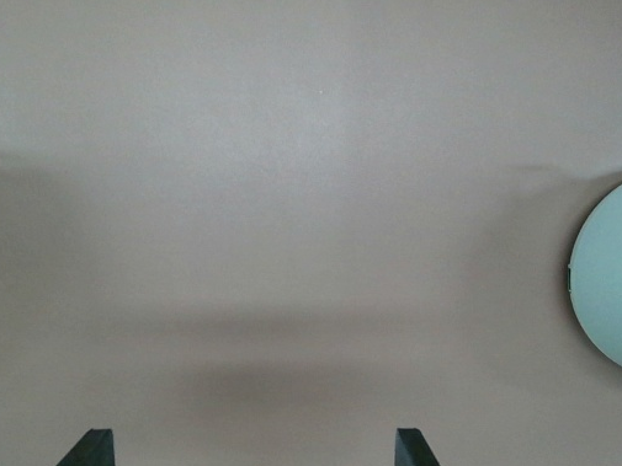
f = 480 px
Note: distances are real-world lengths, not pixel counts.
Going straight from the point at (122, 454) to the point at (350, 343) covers 31.4 cm.
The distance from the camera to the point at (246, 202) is 55.6 cm.
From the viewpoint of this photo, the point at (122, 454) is 56.2 cm away.
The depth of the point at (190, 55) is 54.5 cm.
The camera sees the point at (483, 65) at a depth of 56.5 cm.
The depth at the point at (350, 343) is 57.2 cm.
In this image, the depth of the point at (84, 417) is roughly 55.8 cm.
